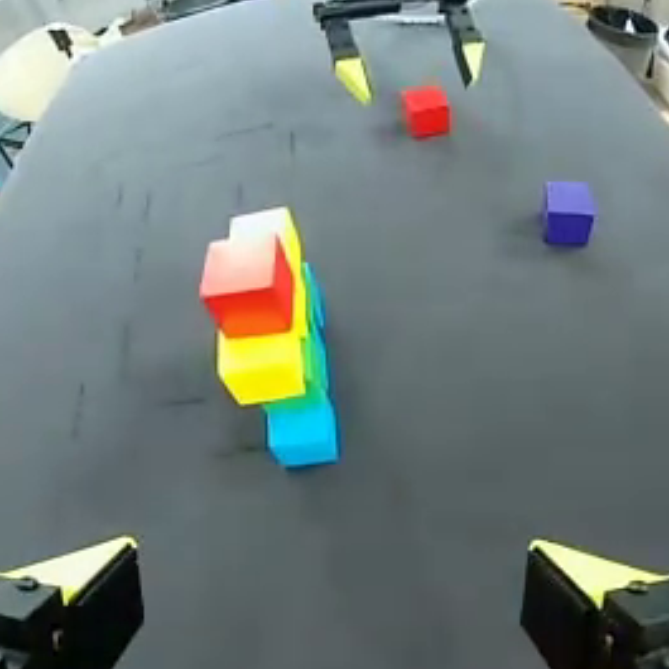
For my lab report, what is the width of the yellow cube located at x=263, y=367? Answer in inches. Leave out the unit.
1.4
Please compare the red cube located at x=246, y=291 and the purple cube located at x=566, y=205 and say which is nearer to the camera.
red cube
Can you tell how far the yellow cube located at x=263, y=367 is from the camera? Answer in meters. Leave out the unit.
0.215
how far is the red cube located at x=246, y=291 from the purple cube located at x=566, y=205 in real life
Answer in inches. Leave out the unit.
8.7
